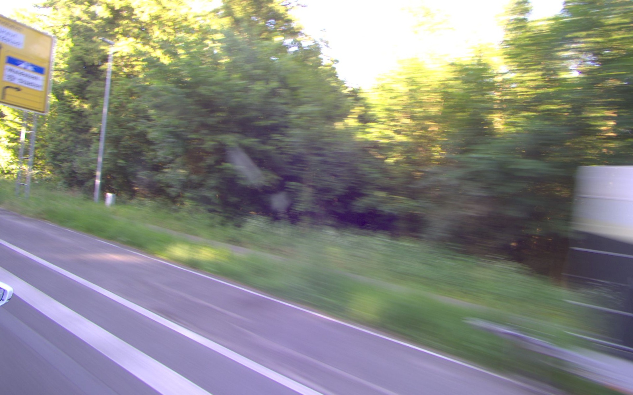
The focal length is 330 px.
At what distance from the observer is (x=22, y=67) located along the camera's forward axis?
11.6 m

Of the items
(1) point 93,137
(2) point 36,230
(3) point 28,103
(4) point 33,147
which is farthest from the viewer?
(4) point 33,147

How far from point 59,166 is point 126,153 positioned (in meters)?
5.74

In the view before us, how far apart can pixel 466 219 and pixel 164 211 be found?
45.2ft

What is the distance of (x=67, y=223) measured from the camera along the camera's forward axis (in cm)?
989

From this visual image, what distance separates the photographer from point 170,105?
43.9ft

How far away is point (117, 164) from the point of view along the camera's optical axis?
17.9 m

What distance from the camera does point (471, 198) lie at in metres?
9.20

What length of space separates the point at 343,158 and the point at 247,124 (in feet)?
15.5

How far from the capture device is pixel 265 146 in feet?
41.5

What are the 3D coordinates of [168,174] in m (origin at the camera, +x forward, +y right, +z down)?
(16.96, -7.77, -1.57)

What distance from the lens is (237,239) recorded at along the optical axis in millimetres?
11197

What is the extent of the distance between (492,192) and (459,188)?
2.73 feet

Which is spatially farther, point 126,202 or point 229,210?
point 126,202

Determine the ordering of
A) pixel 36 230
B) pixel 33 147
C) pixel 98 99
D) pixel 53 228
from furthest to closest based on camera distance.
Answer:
pixel 33 147 > pixel 98 99 > pixel 53 228 > pixel 36 230

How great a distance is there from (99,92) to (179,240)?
1650cm

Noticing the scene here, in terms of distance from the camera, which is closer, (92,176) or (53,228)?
(53,228)

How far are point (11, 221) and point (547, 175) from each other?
14386 mm

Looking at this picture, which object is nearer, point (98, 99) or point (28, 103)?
point (28, 103)

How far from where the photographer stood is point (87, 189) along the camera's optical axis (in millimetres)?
20728

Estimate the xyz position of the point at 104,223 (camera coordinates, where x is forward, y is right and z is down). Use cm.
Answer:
(939, -615, 47)

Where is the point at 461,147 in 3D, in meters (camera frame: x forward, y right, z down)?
(9.91, 4.38, -1.74)

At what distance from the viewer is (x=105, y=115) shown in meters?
17.5
